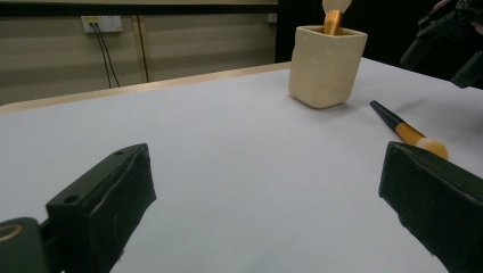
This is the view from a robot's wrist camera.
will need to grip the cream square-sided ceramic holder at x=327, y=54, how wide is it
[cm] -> It measures about 9.5cm.
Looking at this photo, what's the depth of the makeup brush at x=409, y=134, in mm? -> Roughly 300mm from the viewpoint.
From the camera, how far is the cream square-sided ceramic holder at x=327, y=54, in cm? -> Maybe 33.1cm.
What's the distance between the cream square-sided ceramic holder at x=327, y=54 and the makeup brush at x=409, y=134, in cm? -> Close to 14.5cm.
